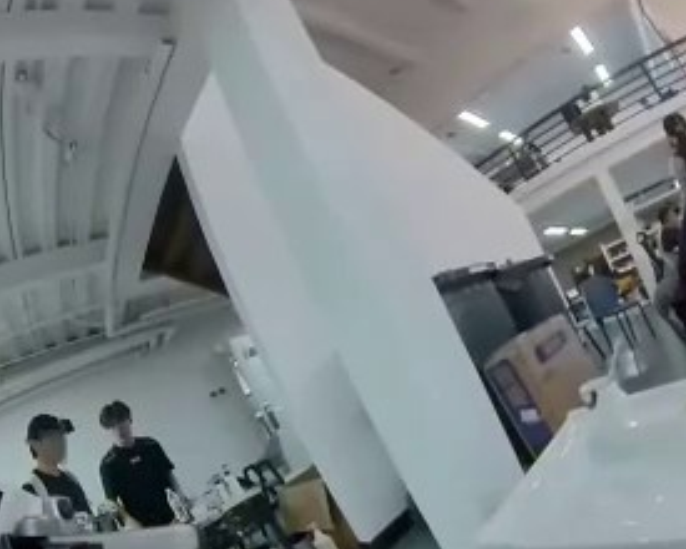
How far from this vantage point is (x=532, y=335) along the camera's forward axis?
1.223m

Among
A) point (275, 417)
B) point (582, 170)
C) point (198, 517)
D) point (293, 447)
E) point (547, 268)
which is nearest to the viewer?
point (198, 517)

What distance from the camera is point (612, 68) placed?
17.216 ft

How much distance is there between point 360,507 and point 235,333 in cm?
339.8

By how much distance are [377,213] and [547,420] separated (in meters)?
0.839

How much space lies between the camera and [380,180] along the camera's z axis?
1.108m

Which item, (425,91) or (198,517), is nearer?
(198,517)

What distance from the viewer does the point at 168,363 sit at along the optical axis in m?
4.126

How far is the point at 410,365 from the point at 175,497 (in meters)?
2.183

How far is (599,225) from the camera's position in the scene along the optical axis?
19.175ft

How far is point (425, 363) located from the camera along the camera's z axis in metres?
0.862

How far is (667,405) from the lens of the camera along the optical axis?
1.619 ft

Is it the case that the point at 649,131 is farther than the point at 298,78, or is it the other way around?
the point at 649,131

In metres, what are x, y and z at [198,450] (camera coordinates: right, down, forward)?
(-1.628, 1.748, 3.770)

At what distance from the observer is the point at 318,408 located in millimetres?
1688

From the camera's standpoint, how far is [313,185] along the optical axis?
38.01 inches

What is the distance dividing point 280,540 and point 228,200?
1.675 metres

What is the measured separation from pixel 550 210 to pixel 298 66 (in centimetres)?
610.5

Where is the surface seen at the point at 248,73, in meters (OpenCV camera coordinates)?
(-0.282, -0.574, 1.116)

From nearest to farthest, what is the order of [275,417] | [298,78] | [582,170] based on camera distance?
[298,78]
[275,417]
[582,170]

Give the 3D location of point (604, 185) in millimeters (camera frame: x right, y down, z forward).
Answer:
(3781, -1593, 4974)

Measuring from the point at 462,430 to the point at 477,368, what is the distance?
472 mm

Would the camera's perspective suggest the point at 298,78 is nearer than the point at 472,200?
Yes
